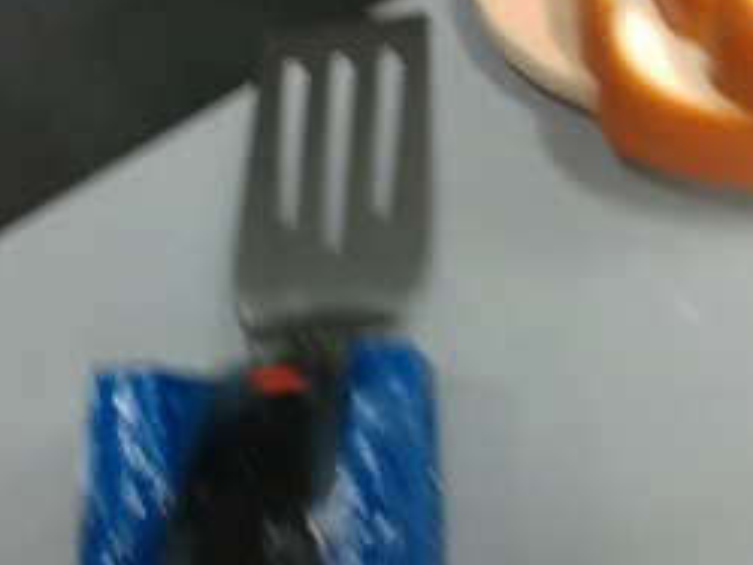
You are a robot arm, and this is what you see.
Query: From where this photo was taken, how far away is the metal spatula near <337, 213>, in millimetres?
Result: 202
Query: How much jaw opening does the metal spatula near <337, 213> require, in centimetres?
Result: 4.1
